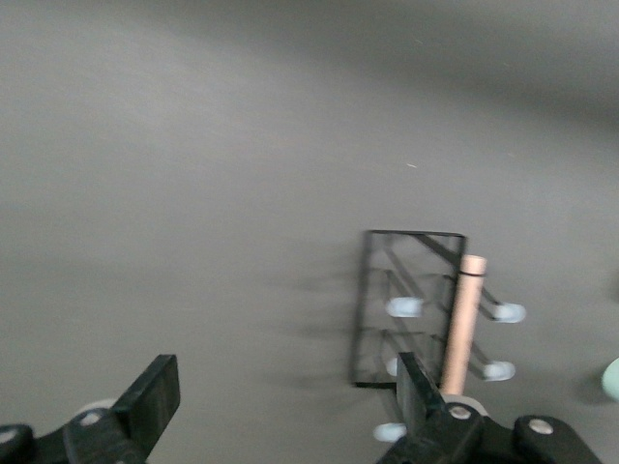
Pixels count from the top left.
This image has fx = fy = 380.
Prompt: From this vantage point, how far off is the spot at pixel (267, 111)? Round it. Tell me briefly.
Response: It's roughly 47 cm from the lens.

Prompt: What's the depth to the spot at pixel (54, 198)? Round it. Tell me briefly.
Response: Its depth is about 48 cm.

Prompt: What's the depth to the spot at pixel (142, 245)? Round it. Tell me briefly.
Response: Maybe 49 cm.

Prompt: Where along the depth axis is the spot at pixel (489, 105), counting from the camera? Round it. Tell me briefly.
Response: I'd estimate 47 cm.

